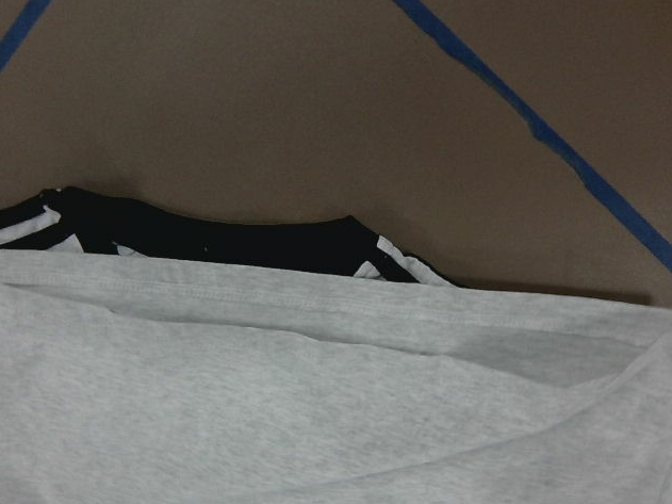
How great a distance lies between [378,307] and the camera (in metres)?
0.282

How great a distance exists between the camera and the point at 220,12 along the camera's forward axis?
0.889ft

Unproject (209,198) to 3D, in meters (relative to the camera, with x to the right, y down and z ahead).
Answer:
(-0.073, -0.031, 0.286)

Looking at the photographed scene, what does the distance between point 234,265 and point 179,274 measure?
0.035 meters

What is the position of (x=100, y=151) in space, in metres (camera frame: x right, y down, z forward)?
(-0.136, -0.058, 0.286)

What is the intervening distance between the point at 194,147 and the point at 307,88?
0.073 m

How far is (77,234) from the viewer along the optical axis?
0.944 ft

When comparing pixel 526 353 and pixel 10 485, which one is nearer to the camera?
pixel 526 353

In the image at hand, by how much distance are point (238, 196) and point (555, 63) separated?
0.618ft

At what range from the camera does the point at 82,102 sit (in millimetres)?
282

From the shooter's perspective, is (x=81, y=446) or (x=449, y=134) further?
(x=81, y=446)

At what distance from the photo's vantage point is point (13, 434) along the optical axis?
0.299 meters

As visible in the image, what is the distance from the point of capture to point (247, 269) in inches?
11.28

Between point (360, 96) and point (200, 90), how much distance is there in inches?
3.55

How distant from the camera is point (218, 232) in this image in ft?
0.939

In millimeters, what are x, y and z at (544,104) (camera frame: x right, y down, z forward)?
(113, -80, 266)

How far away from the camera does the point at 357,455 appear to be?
28.3 centimetres

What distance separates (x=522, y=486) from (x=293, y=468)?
130mm

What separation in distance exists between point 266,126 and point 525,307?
0.177 metres

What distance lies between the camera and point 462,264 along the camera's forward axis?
28.2cm
